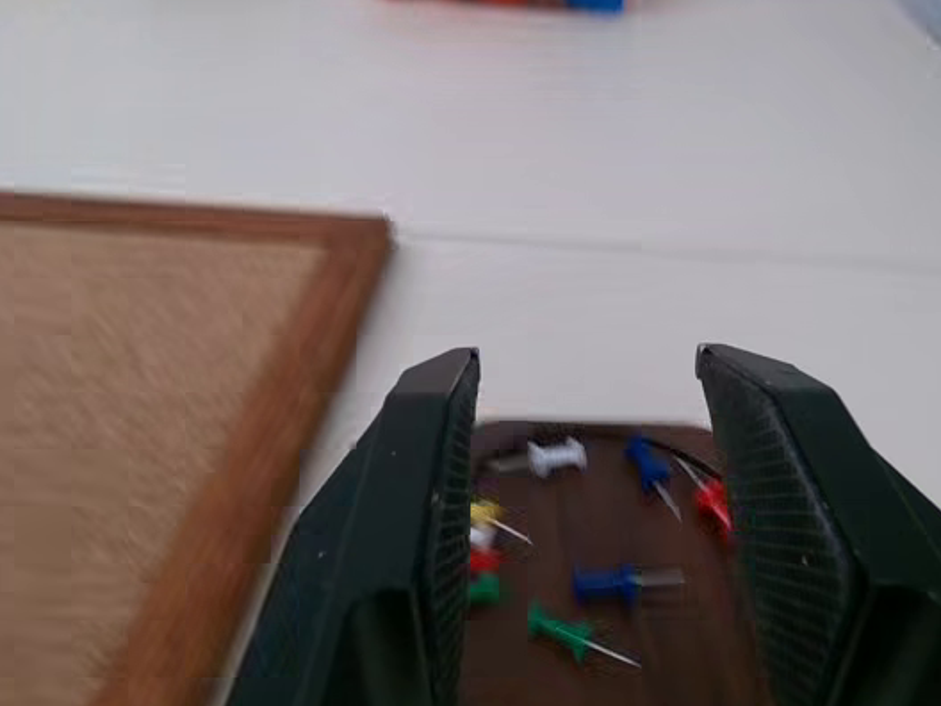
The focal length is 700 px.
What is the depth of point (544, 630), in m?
0.153
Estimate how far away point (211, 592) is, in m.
0.152
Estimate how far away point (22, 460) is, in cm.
17.9
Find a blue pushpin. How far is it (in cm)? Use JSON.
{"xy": [624, 582], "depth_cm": 16.2}
